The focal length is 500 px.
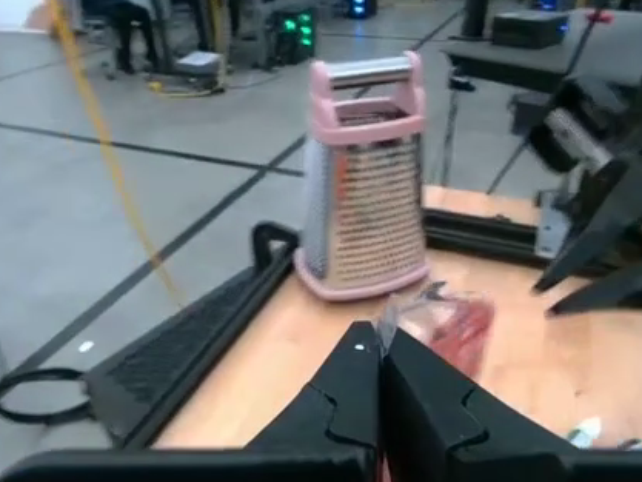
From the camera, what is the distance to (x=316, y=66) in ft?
1.556

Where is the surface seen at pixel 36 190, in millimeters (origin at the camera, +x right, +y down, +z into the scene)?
(-1561, -278, 2735)

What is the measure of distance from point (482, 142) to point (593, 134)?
2.786m

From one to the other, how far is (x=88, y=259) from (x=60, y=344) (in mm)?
529

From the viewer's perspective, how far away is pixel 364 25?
17.033ft

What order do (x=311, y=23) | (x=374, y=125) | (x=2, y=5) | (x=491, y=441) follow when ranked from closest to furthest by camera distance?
1. (x=491, y=441)
2. (x=374, y=125)
3. (x=311, y=23)
4. (x=2, y=5)

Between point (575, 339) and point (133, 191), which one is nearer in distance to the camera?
point (575, 339)

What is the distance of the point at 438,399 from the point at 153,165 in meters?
3.108

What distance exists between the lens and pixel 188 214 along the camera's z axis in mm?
2454

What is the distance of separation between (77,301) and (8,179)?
4.579ft

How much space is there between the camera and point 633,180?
0.237m

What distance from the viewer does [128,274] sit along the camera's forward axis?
2.042 m

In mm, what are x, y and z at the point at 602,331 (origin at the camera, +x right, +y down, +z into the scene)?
(296, 95, 516)

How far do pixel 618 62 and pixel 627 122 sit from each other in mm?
810

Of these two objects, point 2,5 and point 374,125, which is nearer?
point 374,125

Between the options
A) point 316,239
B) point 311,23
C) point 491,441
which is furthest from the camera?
point 311,23

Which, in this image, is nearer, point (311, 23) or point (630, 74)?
point (630, 74)

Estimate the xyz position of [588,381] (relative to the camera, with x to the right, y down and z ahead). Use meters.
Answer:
(0.253, 0.133, 0.464)

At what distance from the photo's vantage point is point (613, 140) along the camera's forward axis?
0.266 m

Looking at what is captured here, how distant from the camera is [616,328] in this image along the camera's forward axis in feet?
1.704

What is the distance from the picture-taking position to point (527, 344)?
505 millimetres

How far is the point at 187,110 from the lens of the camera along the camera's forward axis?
12.436ft

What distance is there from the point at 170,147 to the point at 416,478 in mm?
3331
